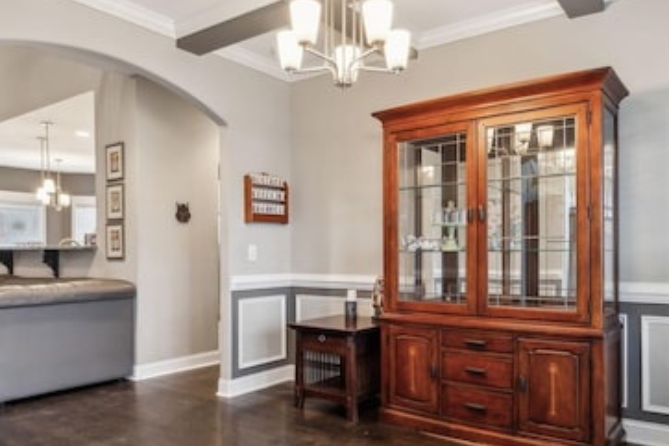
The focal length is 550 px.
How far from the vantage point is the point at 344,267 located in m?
4.54

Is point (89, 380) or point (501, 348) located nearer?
point (501, 348)

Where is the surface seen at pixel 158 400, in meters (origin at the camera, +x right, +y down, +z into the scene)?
(-1.36, 1.38, 4.18)

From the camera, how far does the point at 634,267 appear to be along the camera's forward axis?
125 inches

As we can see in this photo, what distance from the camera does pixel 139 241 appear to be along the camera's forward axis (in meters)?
5.08

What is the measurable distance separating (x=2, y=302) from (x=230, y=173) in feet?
6.26

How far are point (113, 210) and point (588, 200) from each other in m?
4.26

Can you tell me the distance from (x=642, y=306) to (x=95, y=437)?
3.40m

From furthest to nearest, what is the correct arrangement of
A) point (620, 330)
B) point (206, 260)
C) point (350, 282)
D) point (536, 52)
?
point (206, 260)
point (350, 282)
point (536, 52)
point (620, 330)

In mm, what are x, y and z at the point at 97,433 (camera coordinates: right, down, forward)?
(-1492, 1337, 3406)

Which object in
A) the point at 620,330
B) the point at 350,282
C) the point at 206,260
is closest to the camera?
the point at 620,330

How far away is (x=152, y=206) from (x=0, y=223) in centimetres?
715

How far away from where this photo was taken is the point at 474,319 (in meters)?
3.21

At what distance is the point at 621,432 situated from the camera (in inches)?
117

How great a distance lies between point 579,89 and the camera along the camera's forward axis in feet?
9.66

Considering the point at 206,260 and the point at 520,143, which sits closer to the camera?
the point at 520,143

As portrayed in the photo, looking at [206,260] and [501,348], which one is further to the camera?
[206,260]

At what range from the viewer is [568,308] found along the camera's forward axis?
2.92 meters

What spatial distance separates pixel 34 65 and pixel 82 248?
2.05m

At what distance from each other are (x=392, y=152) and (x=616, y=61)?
1.44m

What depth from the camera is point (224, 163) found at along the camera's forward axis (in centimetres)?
446

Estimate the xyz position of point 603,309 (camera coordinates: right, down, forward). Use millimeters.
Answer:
(1425, 465, 2810)

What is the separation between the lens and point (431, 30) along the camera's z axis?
4.03m
